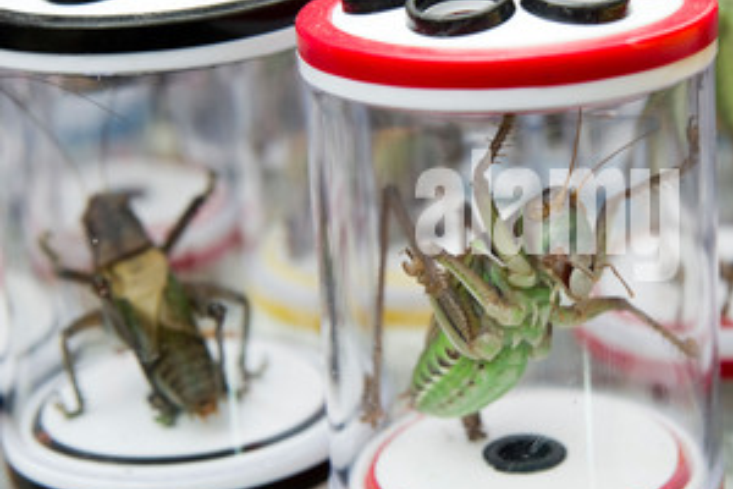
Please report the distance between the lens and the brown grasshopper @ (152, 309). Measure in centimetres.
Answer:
40.9
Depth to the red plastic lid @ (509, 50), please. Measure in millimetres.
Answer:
341
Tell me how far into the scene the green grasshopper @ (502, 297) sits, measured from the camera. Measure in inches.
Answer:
14.5
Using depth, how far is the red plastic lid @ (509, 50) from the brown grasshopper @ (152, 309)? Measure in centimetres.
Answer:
9.6
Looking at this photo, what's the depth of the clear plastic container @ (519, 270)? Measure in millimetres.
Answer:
368
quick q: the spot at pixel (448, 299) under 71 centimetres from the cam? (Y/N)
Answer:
Y
